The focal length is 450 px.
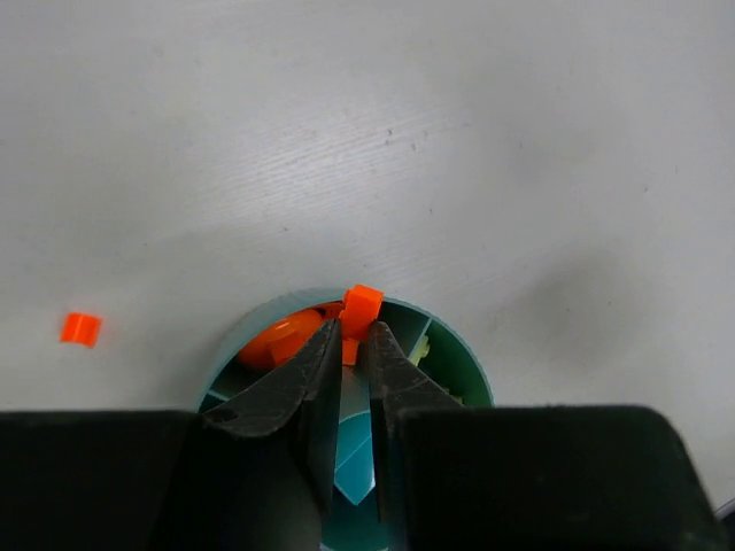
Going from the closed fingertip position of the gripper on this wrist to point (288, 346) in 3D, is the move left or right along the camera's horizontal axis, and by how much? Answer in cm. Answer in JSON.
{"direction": "left", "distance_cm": 3.3}

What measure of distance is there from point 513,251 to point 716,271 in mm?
211

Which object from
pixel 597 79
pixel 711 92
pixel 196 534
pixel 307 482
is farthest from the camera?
pixel 711 92

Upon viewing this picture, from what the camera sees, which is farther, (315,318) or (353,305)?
(315,318)

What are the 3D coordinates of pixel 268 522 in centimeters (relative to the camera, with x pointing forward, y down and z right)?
(6.2, 3.3, -1.4)

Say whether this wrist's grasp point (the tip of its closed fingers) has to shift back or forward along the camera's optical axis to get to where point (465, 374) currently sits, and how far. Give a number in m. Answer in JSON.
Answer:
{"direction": "forward", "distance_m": 0.082}

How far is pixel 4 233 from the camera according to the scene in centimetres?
23.7

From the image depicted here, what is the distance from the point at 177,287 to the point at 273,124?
0.376ft

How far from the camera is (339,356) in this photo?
137 millimetres

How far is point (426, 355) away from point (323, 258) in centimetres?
9.1

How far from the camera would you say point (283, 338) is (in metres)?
0.21

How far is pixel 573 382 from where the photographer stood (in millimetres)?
355

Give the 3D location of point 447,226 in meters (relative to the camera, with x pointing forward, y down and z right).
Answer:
(0.314, -0.039, 0.053)

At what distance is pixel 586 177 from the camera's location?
0.35 metres

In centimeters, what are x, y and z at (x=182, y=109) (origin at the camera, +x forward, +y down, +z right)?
(25.9, -10.0, -11.0)

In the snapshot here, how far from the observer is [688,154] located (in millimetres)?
378

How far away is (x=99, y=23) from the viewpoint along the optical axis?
0.24 meters

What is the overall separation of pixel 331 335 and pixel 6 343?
0.715 ft

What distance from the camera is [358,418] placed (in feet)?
0.61

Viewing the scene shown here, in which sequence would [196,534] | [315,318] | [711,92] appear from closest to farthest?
[196,534]
[315,318]
[711,92]

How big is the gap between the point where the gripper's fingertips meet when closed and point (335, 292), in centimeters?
14.4

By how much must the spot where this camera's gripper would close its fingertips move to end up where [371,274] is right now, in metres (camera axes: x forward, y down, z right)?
(0.150, -0.021, 0.006)

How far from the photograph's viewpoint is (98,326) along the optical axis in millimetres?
251

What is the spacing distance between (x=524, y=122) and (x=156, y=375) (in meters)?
0.30

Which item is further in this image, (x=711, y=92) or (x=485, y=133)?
(x=711, y=92)

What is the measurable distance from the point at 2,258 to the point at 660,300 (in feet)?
1.53

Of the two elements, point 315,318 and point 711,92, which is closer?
point 315,318
